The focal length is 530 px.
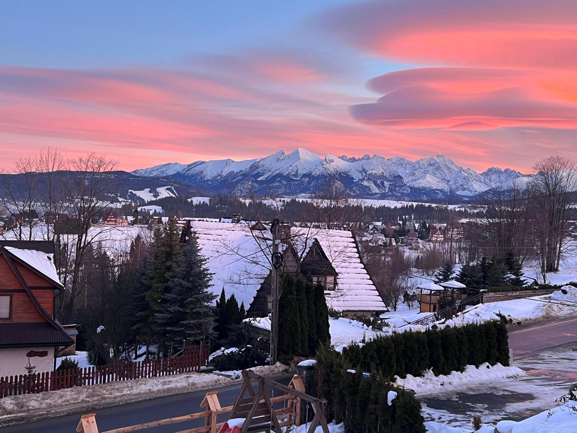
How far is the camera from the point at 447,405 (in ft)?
53.0

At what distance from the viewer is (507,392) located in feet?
58.6

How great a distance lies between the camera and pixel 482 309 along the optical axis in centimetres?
3606

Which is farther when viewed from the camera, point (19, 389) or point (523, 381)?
point (523, 381)

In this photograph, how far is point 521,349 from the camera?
27406 millimetres

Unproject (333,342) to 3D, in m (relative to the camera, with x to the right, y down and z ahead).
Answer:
(2.16, 6.01, 25.17)

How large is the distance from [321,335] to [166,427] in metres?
10.3

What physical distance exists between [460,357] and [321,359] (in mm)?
8122

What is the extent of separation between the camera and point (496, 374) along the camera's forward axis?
20.5 meters

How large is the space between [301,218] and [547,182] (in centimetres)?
3021

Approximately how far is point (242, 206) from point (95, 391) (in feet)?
50.8

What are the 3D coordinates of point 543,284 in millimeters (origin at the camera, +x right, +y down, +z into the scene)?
(21817, 5847, 45125)

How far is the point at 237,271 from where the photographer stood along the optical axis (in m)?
37.1

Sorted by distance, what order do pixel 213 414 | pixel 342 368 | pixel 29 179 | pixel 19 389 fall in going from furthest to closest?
pixel 29 179
pixel 19 389
pixel 342 368
pixel 213 414

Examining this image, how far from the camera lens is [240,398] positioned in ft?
34.7

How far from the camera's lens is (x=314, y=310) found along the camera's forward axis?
2311 centimetres

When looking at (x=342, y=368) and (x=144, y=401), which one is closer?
(x=342, y=368)

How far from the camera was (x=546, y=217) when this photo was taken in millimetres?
62781

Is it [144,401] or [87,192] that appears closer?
[144,401]

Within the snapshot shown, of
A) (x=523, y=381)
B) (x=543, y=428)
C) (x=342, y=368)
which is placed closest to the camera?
(x=543, y=428)

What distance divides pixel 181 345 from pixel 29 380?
1111 centimetres

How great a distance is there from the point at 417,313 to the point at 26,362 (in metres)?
32.7

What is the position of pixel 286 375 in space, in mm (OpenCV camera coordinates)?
(-95, 6173, 20469)
